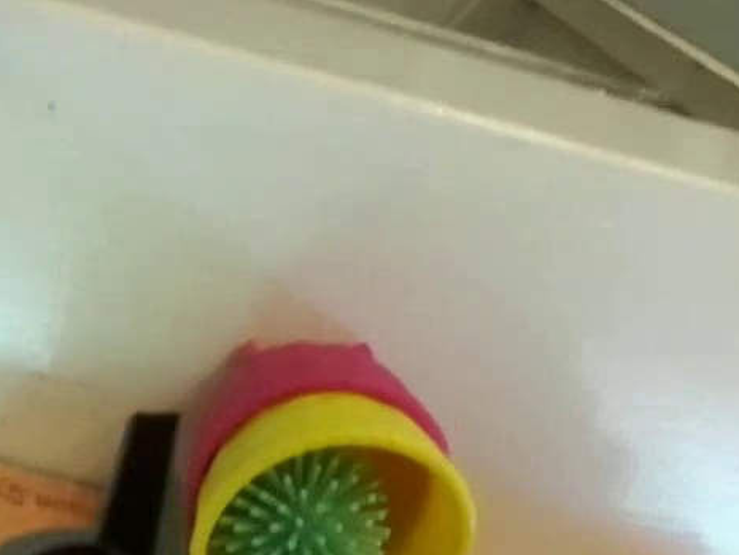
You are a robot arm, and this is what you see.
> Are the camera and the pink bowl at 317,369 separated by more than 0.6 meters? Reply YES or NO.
NO.
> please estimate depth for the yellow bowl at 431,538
The yellow bowl at 431,538 sits about 26.2 centimeters away.
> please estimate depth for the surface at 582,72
That's 76.5 centimeters.
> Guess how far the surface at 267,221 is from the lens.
That's 25.8 centimeters.
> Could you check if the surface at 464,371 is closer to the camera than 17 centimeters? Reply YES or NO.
NO.
